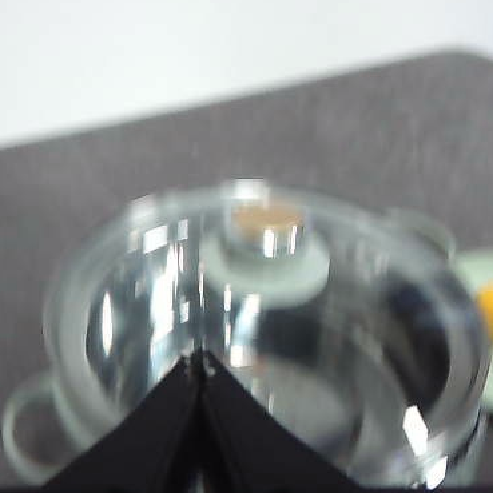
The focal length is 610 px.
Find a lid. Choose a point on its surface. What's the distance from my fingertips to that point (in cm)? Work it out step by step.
Where the fingertips would meet: at (197, 371), depth ≈ 13.3 cm
Lid: at (362, 392), depth ≈ 41.5 cm
Forward = object depth - fingertip depth = 41.5 - 13.3 = 28.2 cm
Right of the fingertips ≈ 11.2 cm
Down from the fingertips ≈ 7.1 cm
Distance = √(forward² + right² + down²) = √(28.2² + 11.2² + 7.1²) = 31.2 cm
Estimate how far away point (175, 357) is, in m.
0.423
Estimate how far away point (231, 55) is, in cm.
87.5
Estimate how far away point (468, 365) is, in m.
0.319
